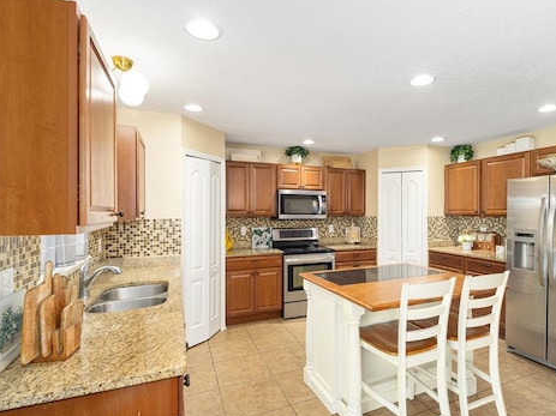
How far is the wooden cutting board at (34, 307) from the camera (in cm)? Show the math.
Opposite edges: (46, 262), (27, 364)
Actual size ≈ 37.2 cm
Apparent size = √((46 - 27)² + (364 - 262)²) = 104 px
Focal length ≈ 310 px
Depth = focal length × actual size / apparent size = 310 × 37.2 / 104 = 110.9 cm
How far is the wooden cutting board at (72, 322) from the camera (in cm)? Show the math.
Opposite edges: (73, 287), (67, 358)
Actual size ≈ 28.0 cm
Apparent size = √((73 - 67)² + (358 - 287)²) = 71 px
Depth = focal length × actual size / apparent size = 310 × 28.0 / 71 = 122.3 cm
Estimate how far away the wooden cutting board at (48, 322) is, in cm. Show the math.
Opposite edges: (47, 296), (47, 357)
Actual size ≈ 22.3 cm
Apparent size = 357 - 296 = 61 px
Depth = focal length × actual size / apparent size = 310 × 22.3 / 61 = 113.3 cm
